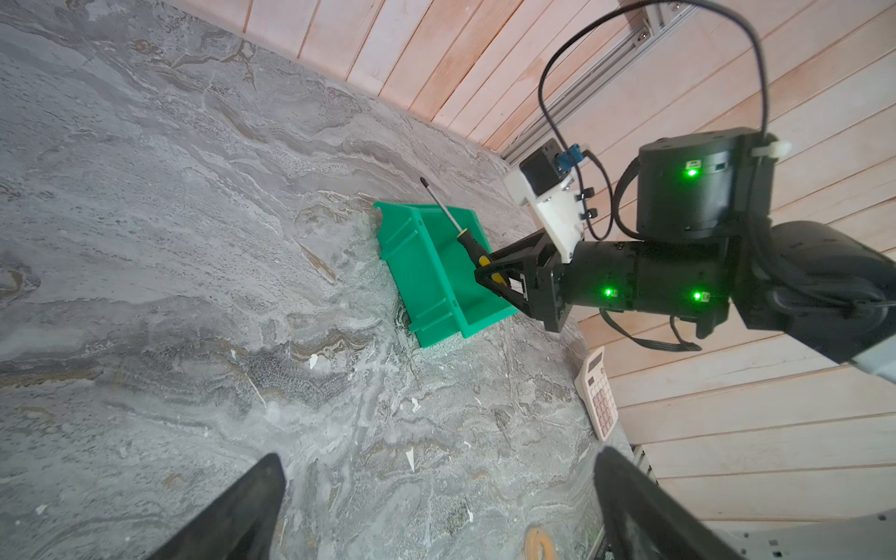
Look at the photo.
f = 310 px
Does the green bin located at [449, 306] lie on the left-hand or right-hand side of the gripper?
right
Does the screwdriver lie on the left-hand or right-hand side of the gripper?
right
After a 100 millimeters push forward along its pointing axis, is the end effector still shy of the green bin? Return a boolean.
True
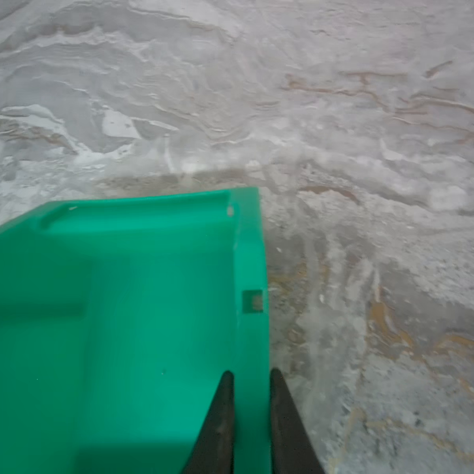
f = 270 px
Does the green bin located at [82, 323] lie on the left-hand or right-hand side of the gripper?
left
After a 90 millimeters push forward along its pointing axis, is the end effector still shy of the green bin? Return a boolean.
False
